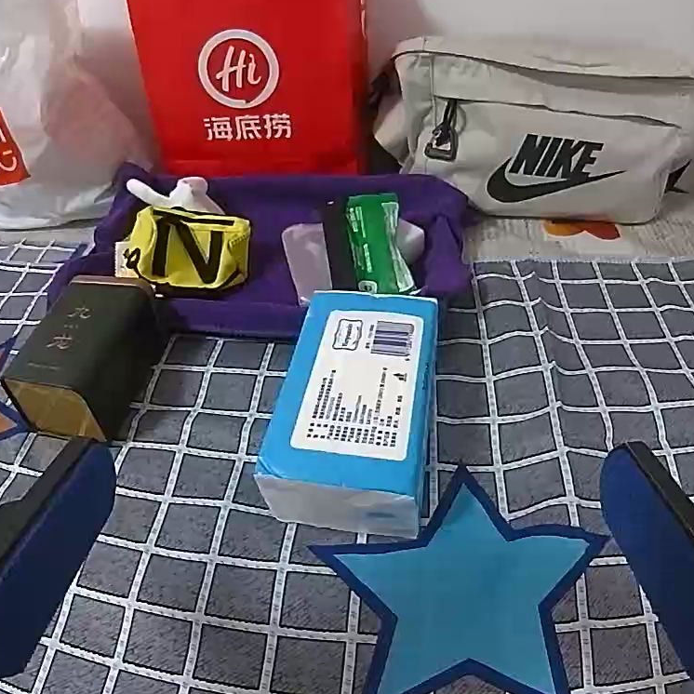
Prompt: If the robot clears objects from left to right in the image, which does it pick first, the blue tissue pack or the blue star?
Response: the blue tissue pack

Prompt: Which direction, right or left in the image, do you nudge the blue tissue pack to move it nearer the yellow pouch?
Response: left

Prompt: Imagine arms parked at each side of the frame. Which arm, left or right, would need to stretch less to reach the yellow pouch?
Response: left

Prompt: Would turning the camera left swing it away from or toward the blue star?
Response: away from

